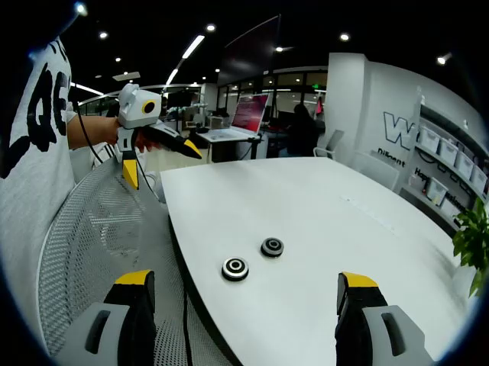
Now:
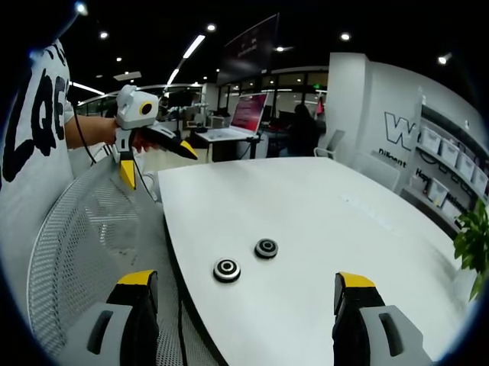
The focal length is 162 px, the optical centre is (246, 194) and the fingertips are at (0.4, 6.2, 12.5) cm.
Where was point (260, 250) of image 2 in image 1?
[266, 248]
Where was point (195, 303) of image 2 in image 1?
[205, 303]
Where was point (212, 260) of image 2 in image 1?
[220, 259]
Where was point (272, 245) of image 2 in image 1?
[278, 243]
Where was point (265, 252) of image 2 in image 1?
[271, 251]
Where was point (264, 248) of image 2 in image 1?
[270, 246]
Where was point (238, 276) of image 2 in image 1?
[246, 274]
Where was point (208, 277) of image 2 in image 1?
[217, 276]
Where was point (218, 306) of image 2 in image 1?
[227, 304]
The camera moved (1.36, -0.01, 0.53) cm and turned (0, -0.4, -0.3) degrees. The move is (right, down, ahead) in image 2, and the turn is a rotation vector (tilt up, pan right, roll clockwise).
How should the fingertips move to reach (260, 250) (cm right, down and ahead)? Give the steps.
Same point in image 1: (266, 248)
Lens distortion: small
With the camera's turn undone = (266, 248) rotated by (0, 0.4, 0.3) degrees = (267, 248)
Disparity in x = 267 - 260 = 7 px, too small to triangulate
Depth by eye ~ 27.8 cm
Right of the camera ~ 2.5 cm
Down from the camera ~ 10.1 cm
Offset = (right, down, depth) - fingertips = (2.5, 10.1, 27.8) - (0.4, 6.2, 12.5) = (2.1, 3.9, 15.3) cm
Between the fingers? no
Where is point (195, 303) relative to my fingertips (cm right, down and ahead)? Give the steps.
Same point in image 1: (205, 303)
Lens distortion: too large to triangulate
Depth by eye ~ 18.9 cm
Right of the camera ~ -7.5 cm
Down from the camera ~ 16.1 cm
Offset = (right, down, depth) - fingertips = (-7.5, 16.1, 18.9) - (0.4, 6.2, 12.5) = (-7.9, 9.9, 6.4) cm
Between the fingers? no
